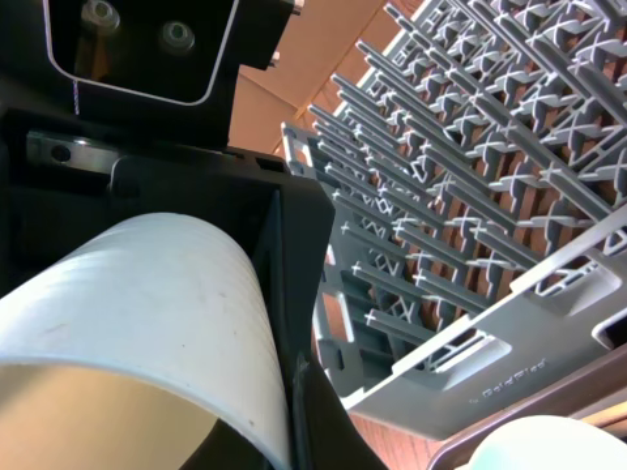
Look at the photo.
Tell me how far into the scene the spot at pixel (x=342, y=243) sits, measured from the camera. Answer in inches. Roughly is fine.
19 inches.
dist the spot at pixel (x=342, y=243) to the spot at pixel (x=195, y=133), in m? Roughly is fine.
0.35 meters.
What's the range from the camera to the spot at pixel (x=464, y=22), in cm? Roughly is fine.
52 centimeters.
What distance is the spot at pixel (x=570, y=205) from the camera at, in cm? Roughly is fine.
33 centimeters.
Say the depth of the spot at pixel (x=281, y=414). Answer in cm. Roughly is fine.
7 centimeters.
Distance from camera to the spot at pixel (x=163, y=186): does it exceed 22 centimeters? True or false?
False.
